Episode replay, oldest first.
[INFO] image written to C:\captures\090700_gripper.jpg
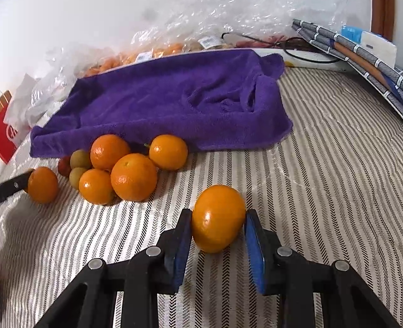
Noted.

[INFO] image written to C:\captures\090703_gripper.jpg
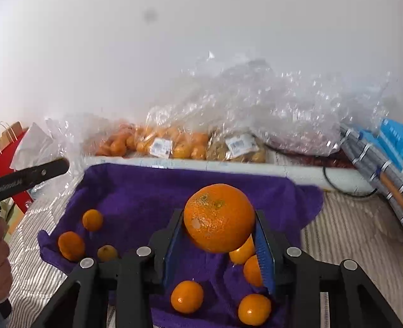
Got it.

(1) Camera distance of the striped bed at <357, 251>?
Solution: ~170 millimetres
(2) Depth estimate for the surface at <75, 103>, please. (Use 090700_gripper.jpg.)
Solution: ~294 millimetres
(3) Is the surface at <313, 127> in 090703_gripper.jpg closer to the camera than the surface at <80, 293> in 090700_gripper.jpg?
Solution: No
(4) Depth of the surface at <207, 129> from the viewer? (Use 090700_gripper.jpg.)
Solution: ~159 millimetres
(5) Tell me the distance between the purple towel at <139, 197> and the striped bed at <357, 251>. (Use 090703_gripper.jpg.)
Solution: ~334 millimetres
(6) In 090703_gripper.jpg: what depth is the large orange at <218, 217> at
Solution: ~95 millimetres
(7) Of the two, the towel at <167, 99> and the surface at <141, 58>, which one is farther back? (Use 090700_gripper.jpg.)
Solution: The surface at <141, 58>
